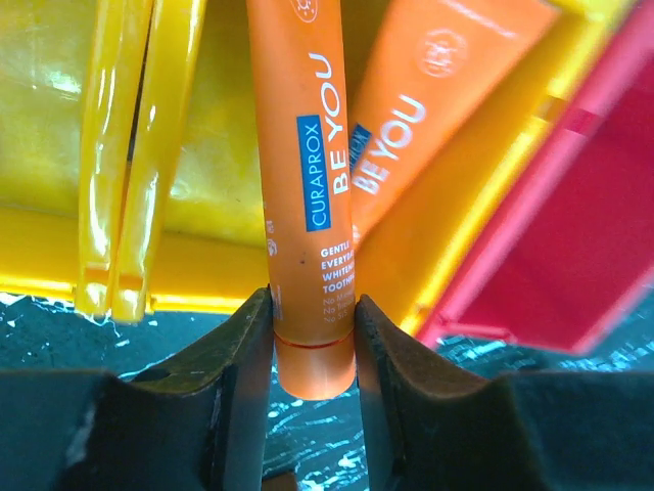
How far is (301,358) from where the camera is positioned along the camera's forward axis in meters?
0.123

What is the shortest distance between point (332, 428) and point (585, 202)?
0.883 feet

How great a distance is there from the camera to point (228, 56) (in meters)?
0.162

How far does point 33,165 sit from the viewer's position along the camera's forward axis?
16.8 cm

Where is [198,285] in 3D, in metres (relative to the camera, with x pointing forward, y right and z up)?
(0.182, -0.055, -0.017)

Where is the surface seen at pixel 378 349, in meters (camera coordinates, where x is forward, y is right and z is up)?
(0.090, 0.013, -0.023)

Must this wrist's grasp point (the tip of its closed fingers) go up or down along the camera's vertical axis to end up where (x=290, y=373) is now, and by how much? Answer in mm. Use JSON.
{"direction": "down", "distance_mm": 20}

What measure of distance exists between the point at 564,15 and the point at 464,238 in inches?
2.93

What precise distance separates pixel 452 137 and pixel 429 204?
26mm

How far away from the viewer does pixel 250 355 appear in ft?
0.279

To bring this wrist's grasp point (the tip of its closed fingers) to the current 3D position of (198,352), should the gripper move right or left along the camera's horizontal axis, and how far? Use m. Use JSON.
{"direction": "left", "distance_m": 0.023}

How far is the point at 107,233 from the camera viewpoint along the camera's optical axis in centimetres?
11.3

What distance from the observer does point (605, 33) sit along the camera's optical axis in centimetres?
11.4

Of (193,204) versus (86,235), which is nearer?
(86,235)

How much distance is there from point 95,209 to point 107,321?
14.5cm

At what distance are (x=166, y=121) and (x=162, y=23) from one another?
0.022 metres

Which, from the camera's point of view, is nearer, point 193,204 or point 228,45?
point 228,45

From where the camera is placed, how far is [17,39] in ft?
0.468

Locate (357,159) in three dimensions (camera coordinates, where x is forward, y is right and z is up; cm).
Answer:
(15.5, 1.4, 3.4)

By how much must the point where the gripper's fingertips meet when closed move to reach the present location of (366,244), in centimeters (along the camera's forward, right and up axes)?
(4.0, 2.4, 2.0)

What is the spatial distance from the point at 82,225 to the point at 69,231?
8.0cm

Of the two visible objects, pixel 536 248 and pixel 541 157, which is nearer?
pixel 541 157

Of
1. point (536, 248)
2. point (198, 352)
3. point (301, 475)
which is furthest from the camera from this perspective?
point (301, 475)

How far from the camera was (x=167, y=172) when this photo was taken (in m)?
0.109

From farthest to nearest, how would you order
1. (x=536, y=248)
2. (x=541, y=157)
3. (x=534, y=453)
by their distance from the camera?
(x=536, y=248)
(x=541, y=157)
(x=534, y=453)

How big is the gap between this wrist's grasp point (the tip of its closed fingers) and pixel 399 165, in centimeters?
6.0

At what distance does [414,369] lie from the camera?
7.6 centimetres
